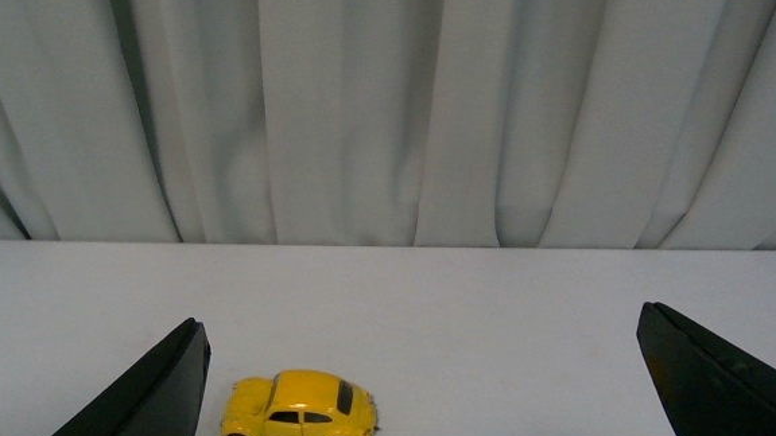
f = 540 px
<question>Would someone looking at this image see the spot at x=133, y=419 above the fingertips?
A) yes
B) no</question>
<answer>B</answer>
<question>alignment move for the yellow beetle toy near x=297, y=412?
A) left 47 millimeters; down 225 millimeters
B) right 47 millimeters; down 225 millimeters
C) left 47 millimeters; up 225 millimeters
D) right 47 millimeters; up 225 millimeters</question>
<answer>A</answer>
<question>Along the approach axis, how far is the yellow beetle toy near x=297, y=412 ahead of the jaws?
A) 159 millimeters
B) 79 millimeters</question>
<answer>A</answer>
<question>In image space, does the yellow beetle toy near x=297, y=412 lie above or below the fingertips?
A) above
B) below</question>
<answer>B</answer>
